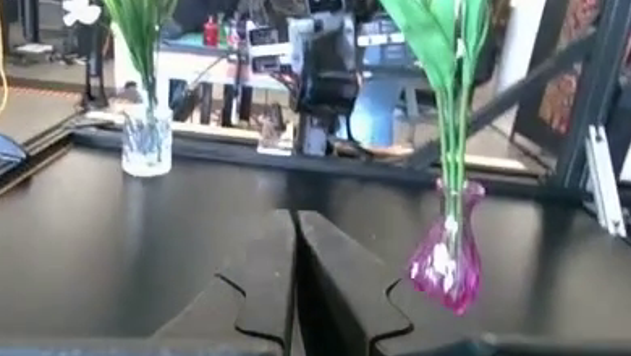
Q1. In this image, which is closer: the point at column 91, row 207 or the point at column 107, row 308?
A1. the point at column 107, row 308

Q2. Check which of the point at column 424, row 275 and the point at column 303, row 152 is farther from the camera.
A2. the point at column 303, row 152

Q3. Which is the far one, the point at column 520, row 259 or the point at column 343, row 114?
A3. the point at column 343, row 114

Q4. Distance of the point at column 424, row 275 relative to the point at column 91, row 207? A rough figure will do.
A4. 352 millimetres

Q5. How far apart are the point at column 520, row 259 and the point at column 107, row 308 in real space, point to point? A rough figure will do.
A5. 415 millimetres

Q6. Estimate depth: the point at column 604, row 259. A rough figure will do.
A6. 611 millimetres

